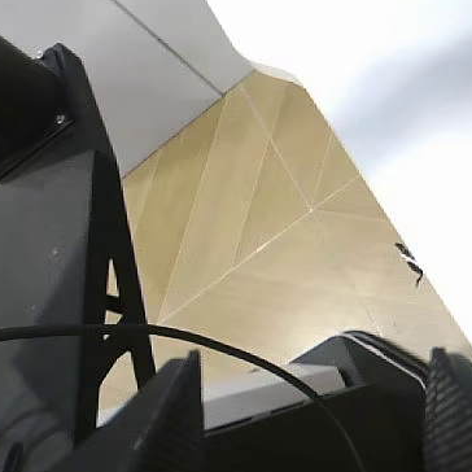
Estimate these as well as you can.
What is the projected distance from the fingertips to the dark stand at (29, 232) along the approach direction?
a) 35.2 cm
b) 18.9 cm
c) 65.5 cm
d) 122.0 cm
a
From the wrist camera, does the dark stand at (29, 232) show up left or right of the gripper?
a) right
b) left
b
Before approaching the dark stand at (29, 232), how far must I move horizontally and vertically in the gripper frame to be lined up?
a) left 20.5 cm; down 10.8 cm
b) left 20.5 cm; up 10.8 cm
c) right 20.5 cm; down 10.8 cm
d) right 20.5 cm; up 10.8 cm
a
